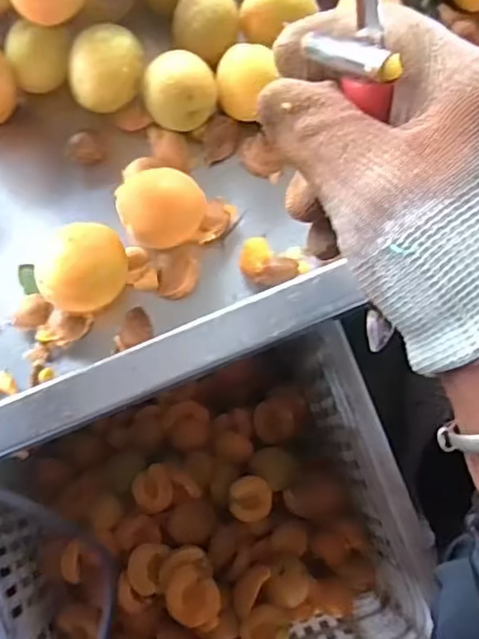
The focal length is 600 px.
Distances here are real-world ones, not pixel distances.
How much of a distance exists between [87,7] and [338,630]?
54.8 centimetres

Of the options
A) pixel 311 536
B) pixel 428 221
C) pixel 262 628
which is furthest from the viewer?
pixel 311 536

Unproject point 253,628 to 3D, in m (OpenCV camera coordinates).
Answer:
(0.014, 0.290, 0.544)

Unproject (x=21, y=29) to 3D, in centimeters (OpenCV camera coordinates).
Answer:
(-13.0, -17.2, 36.6)

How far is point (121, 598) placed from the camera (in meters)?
0.553

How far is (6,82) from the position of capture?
37.0 centimetres

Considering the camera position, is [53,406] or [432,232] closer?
[432,232]

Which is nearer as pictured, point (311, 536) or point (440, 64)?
point (440, 64)

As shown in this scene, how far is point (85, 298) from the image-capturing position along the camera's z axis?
33.8 centimetres

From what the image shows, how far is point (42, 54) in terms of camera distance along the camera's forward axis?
1.218 ft

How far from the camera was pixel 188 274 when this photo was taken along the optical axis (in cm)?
36.5

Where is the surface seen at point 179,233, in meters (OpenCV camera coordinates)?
(-0.036, -0.050, 0.358)

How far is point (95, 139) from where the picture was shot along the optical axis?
0.391 m

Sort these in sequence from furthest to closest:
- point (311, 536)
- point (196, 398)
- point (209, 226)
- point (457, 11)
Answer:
1. point (196, 398)
2. point (311, 536)
3. point (457, 11)
4. point (209, 226)

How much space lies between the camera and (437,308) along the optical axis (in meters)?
0.187

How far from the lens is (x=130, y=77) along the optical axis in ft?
1.202

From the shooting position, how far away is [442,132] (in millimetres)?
183

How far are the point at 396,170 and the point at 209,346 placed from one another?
16.2 centimetres

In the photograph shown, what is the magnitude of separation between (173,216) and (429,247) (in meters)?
0.200

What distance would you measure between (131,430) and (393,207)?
539 millimetres

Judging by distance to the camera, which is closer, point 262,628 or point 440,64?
point 440,64

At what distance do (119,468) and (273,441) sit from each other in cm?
16.8
